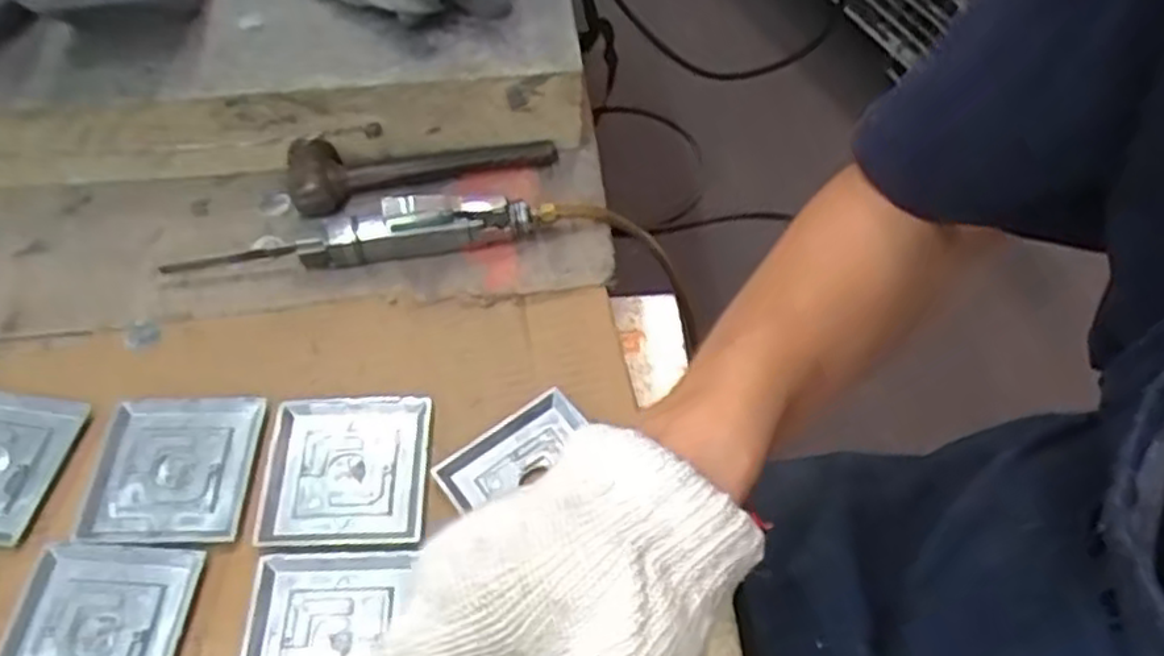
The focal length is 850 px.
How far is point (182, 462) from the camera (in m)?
0.49
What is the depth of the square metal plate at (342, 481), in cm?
49.2
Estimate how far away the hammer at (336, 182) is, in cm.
62.4
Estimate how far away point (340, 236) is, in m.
0.56
